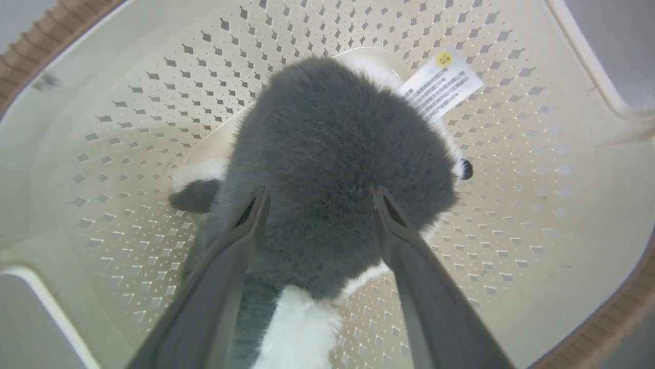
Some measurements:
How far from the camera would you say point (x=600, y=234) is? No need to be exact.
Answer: Around 12 centimeters.
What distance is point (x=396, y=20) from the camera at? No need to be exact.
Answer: The depth is 19 centimeters.
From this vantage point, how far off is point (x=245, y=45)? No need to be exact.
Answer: Around 17 centimeters.
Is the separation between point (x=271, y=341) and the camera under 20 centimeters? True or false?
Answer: True.
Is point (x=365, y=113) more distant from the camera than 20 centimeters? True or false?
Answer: False.
